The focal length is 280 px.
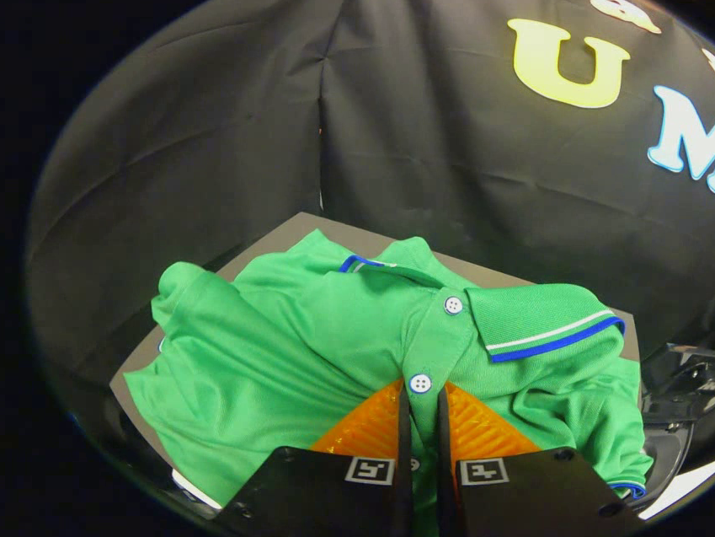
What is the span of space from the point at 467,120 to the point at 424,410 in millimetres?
708

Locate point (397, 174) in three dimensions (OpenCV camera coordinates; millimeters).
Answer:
(97, -297, 720)

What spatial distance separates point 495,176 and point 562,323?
62.3 centimetres

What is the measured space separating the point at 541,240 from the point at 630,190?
31.5 centimetres

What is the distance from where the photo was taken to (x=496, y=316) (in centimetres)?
13.8

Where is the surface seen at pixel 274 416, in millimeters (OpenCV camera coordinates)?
(-50, 86, 121)

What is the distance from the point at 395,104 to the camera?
0.580 meters

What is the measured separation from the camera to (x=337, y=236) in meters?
0.273

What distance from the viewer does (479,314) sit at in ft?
0.466

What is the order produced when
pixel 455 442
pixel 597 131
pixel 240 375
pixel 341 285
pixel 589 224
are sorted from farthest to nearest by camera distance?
pixel 589 224 → pixel 597 131 → pixel 341 285 → pixel 240 375 → pixel 455 442

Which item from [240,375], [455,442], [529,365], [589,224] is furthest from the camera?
[589,224]

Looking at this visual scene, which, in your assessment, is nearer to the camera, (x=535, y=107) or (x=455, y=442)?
(x=455, y=442)

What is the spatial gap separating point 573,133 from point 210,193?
84.8 cm

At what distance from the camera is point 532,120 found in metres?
0.473

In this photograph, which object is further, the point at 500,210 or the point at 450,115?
the point at 500,210

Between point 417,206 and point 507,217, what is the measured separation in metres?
0.258

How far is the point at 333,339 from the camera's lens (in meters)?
0.155

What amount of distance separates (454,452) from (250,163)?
0.671 meters

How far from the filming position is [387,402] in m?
0.114

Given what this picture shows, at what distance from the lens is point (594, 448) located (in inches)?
2.66

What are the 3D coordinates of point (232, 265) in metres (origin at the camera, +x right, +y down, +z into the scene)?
(-0.126, -0.005, 0.254)

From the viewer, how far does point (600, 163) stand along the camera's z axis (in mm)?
429

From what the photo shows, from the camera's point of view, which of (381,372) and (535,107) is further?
(535,107)
